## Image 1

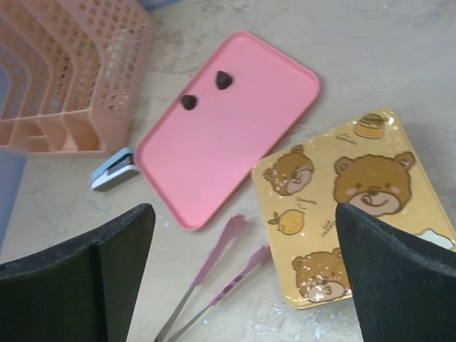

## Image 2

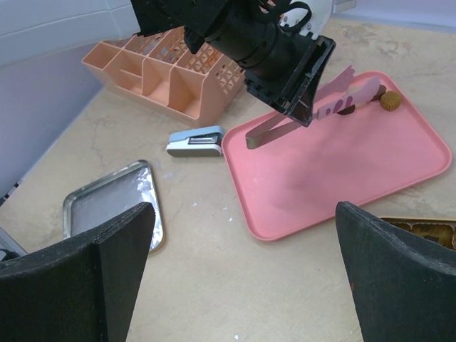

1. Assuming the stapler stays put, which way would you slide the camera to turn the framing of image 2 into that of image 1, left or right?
Right.
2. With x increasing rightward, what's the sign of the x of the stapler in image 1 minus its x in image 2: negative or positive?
Negative.
